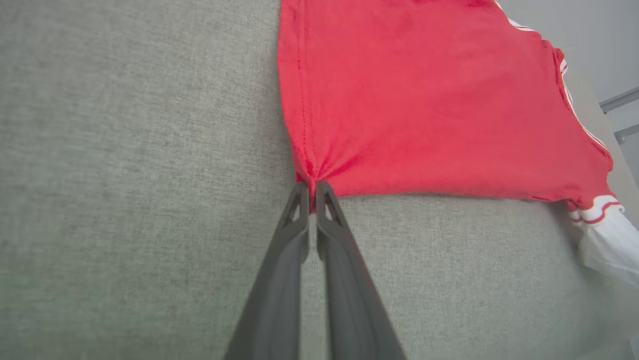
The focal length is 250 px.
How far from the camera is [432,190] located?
16.7 centimetres

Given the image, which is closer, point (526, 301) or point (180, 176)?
point (180, 176)

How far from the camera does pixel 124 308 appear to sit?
9.8 cm

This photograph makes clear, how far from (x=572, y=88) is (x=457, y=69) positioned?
309 millimetres

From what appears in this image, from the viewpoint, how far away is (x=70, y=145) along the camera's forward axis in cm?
10.4

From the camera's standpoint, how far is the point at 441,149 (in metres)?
0.181

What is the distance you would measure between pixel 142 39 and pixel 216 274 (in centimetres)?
12.8

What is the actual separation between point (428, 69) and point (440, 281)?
163 millimetres

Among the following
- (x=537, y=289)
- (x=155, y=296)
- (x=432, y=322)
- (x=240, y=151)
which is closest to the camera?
(x=155, y=296)

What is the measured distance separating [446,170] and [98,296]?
20.3cm

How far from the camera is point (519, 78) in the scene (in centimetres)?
25.7

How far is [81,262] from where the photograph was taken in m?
0.097

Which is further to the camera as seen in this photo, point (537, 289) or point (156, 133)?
point (537, 289)

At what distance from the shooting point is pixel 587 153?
0.881 ft

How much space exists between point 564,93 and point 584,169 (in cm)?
11.4

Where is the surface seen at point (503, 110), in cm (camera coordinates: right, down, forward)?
(17.9, -6.4, 22.9)

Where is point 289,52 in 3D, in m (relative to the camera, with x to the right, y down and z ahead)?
(-0.018, -0.078, 0.153)

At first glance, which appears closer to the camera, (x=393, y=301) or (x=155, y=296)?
(x=155, y=296)

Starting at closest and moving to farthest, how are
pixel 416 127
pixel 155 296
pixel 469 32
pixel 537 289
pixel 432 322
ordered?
pixel 155 296
pixel 432 322
pixel 416 127
pixel 537 289
pixel 469 32

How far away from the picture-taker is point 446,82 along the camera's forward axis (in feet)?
0.665

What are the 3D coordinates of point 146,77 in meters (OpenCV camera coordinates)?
(-0.088, -0.050, 0.121)

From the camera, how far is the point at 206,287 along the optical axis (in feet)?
0.362

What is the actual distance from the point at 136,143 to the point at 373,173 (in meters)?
0.126
